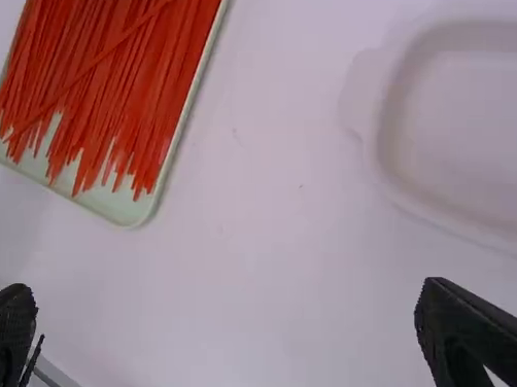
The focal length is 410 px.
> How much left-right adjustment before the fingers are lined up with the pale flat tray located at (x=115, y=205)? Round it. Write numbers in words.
Eleven centimetres to the left.
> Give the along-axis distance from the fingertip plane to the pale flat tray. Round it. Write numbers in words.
Twenty-seven centimetres.
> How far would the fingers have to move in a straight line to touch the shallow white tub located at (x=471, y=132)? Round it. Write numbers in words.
Twenty-six centimetres.
